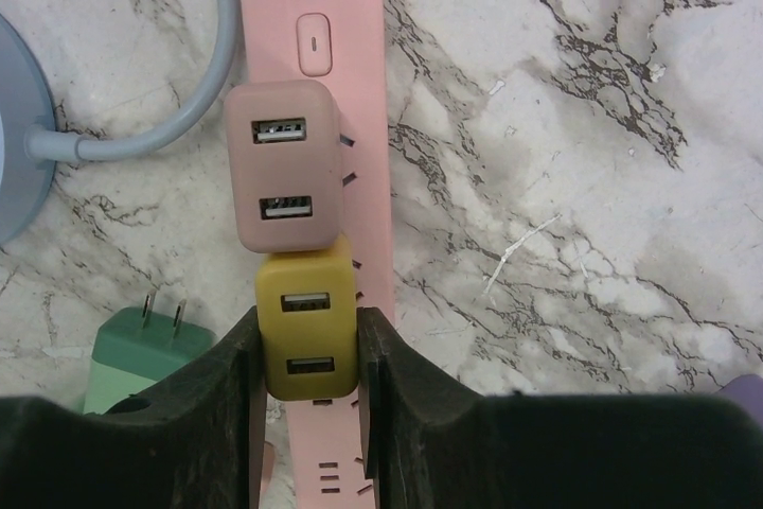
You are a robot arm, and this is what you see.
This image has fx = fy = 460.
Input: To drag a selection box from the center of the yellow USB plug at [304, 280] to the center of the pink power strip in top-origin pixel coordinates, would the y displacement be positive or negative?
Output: negative
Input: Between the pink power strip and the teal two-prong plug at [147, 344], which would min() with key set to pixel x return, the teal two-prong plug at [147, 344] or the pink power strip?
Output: the teal two-prong plug
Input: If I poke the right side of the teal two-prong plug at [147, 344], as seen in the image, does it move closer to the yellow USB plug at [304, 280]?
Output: no
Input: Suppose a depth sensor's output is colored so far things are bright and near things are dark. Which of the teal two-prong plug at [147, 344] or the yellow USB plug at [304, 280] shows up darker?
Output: the yellow USB plug
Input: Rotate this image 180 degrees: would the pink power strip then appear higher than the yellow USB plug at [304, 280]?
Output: no
